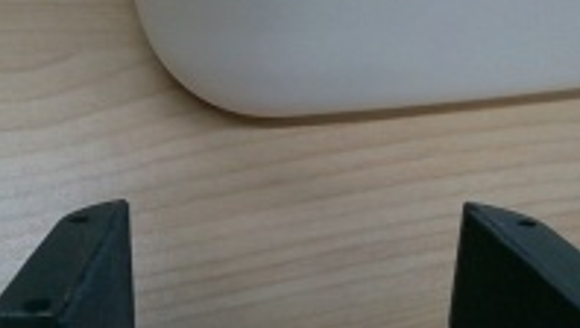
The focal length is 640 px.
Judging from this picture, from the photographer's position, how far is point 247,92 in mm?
160

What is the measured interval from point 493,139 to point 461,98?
2.1cm

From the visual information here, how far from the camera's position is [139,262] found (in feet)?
0.483

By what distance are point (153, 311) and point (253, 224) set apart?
1.34 inches

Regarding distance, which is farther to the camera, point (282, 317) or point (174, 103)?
point (174, 103)

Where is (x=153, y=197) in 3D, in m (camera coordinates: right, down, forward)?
(-0.034, 0.009, 0.157)

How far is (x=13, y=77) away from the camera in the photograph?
164 millimetres

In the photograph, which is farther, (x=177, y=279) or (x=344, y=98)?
(x=344, y=98)

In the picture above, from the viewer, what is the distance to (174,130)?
168mm

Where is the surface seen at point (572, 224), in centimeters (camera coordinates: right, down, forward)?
(8.0, 1.7, 18.7)

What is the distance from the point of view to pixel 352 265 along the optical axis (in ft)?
0.530

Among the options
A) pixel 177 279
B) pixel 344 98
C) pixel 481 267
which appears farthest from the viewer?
pixel 344 98

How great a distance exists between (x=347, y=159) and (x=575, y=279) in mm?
100

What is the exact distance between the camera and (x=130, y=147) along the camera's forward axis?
162 mm

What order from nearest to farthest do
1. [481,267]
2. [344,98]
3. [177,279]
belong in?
[481,267]
[177,279]
[344,98]

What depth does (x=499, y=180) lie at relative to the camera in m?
0.188

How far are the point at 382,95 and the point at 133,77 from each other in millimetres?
67

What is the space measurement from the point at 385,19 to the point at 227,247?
6.4cm

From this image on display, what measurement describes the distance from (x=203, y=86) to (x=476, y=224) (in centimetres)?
8.4

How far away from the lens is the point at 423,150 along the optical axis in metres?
0.186

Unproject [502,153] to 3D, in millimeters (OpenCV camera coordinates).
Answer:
(62, -3, 193)

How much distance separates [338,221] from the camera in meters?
0.167
